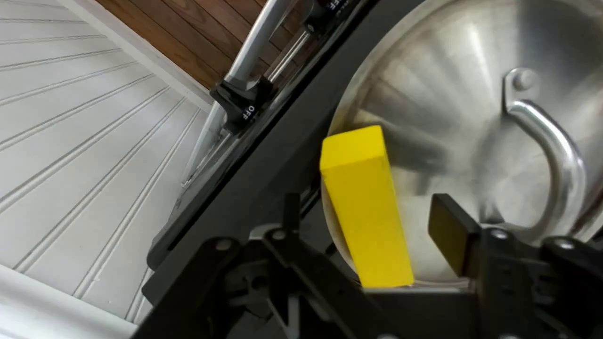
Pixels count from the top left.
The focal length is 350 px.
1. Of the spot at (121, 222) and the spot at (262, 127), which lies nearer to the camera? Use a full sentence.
In the depth comparison of the spot at (121, 222) and the spot at (262, 127), the closer one is the spot at (262, 127).
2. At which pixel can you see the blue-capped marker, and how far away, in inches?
I don't see a blue-capped marker.
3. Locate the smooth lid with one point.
(438, 85)
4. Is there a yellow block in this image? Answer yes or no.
Yes.
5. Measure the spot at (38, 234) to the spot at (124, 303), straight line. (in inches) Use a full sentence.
The direct distance between the spot at (38, 234) and the spot at (124, 303) works out to 3.5 in.
